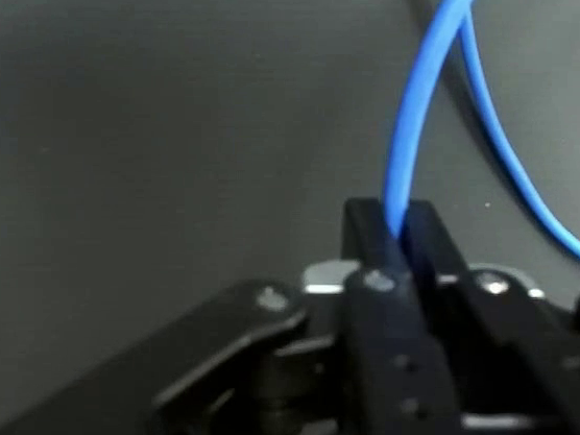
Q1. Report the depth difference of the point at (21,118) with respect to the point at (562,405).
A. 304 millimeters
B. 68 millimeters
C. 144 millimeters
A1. C.

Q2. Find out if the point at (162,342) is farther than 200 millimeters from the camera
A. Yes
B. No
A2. B.

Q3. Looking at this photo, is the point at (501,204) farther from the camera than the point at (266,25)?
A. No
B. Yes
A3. B.

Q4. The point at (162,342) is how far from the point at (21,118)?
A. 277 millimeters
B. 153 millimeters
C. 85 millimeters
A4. B.

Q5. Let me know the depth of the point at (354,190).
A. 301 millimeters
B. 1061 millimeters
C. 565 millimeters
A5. A.

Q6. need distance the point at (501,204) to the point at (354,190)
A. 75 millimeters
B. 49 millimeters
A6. A.

